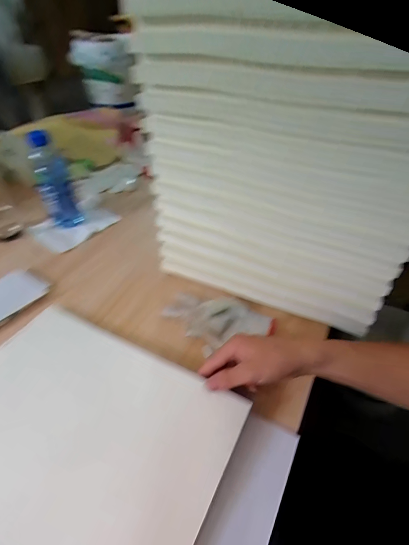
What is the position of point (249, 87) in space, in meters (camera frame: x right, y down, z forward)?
(0.049, -0.200, 0.329)

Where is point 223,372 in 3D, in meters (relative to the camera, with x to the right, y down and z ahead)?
(0.025, 0.129, 0.394)

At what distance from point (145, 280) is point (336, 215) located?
358 millimetres

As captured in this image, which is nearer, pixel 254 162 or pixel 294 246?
pixel 254 162

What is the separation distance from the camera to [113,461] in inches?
14.62

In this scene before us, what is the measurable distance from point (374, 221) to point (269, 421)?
0.289 m

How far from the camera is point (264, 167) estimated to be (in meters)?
0.402

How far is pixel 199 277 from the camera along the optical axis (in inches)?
22.19

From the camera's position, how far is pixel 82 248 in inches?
25.75

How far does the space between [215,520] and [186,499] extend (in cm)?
3.9

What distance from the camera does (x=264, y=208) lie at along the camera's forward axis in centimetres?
43.7

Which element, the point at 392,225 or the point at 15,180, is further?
the point at 15,180

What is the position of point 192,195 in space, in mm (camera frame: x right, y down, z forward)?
(-19, -121, 474)

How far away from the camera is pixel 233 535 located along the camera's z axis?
342 millimetres

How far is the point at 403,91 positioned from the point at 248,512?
0.470 m

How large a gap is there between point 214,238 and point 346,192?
21.5cm

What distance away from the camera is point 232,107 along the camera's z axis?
36.0cm

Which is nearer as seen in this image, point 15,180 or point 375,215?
point 375,215

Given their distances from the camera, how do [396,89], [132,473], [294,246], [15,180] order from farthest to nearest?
1. [15,180]
2. [294,246]
3. [132,473]
4. [396,89]

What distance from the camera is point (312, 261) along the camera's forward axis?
17.53 inches

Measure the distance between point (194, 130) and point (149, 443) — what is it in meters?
0.413

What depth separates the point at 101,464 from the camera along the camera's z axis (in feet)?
1.202

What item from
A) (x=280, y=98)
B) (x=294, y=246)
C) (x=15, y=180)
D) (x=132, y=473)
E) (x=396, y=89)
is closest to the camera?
(x=396, y=89)
